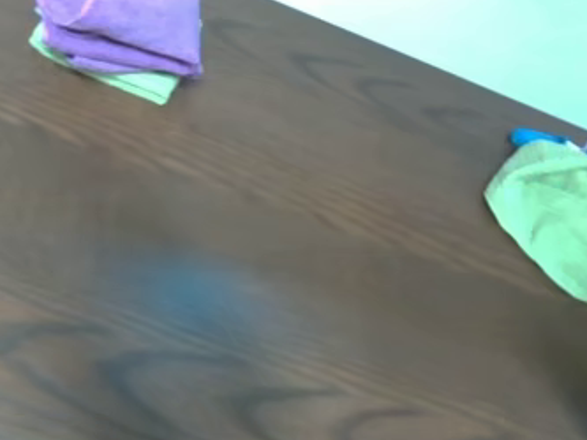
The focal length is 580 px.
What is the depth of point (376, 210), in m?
0.645
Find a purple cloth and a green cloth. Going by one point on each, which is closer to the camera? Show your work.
Purple cloth: at (118, 7), depth ~ 51.7 cm
Green cloth: at (568, 199), depth ~ 70.9 cm
Compare the depths: 51.7 < 70.9
Answer: purple cloth
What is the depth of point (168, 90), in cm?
60.4
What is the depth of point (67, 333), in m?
0.468
